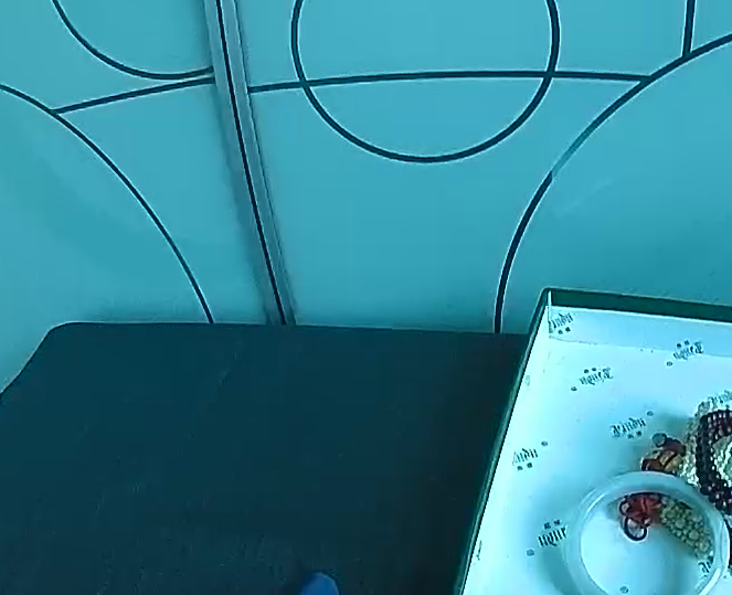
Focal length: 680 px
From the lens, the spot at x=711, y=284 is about 0.375m away.
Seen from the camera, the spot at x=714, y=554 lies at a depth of 0.229m.
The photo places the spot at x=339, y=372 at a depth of 0.395m.
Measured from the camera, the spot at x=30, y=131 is 0.462m away.
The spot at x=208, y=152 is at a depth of 0.433m.
